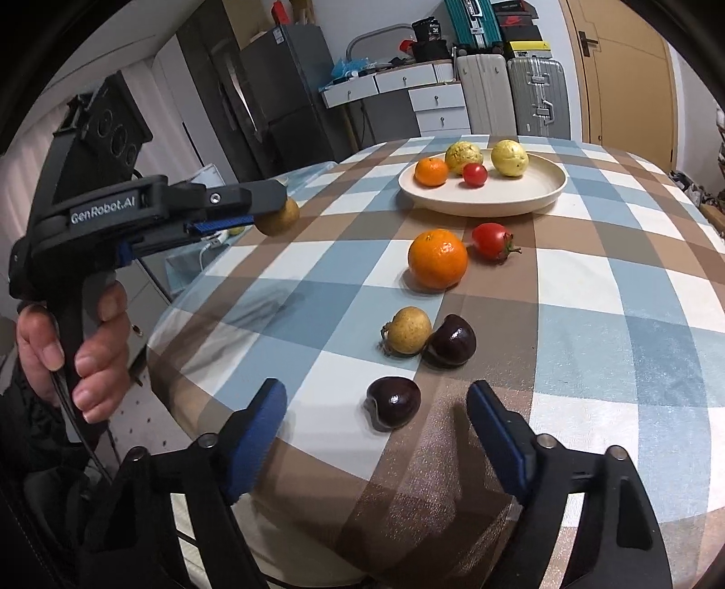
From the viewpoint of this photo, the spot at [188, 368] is 21 cm away.
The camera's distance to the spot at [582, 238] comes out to 19 cm.
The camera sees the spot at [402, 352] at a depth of 15 cm.
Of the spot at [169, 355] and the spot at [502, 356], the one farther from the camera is the spot at [169, 355].
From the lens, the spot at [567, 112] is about 106 cm away.
